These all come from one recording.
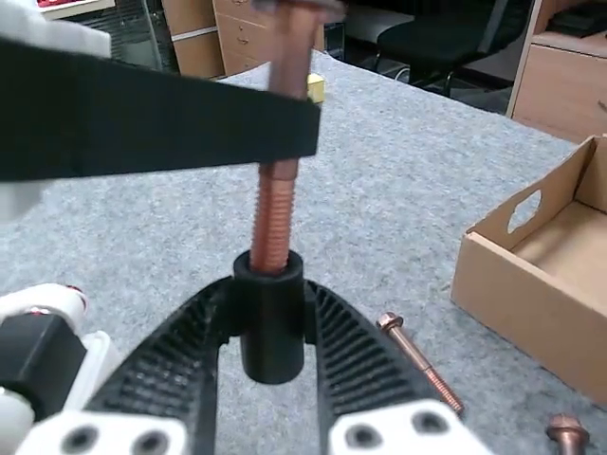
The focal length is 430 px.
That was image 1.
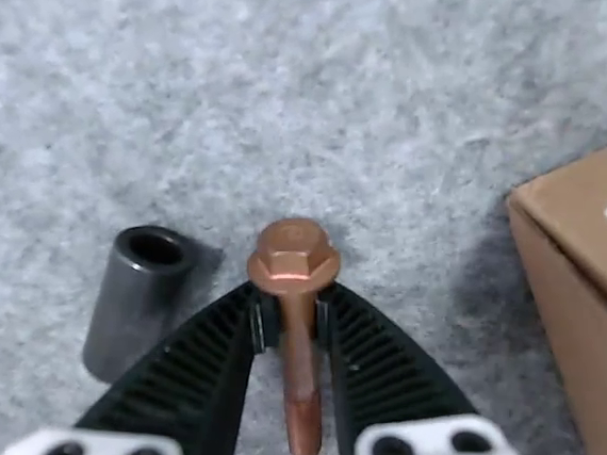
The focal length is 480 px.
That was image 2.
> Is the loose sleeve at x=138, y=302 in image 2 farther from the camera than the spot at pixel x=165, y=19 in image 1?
No.
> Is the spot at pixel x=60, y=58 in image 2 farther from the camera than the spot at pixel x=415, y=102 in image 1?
No.
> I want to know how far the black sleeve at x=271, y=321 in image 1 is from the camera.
12.1 cm.
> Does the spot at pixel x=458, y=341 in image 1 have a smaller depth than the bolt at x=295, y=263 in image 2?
No.
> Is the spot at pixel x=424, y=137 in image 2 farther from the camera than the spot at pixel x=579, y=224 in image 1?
No.
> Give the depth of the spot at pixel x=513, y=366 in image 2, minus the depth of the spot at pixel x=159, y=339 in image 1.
3.9 cm.
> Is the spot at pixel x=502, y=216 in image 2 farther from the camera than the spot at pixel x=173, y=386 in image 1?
Yes.
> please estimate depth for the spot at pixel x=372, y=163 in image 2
11.1 cm.
